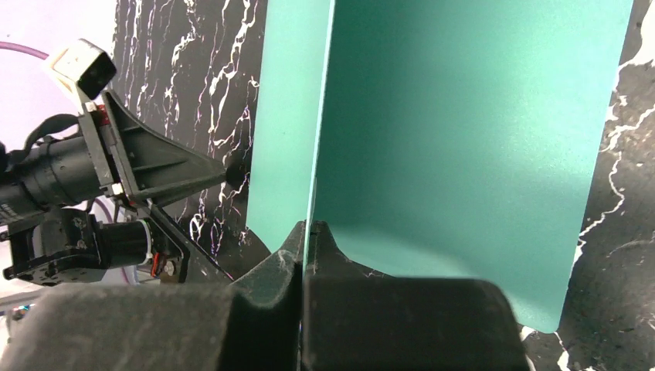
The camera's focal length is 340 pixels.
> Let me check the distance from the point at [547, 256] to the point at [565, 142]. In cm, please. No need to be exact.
around 6cm
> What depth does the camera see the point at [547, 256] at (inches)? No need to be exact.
around 7in
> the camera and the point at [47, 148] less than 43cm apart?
yes
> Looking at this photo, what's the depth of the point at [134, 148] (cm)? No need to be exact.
around 28cm
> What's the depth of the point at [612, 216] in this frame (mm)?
around 158mm
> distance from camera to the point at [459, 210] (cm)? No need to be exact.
around 20cm
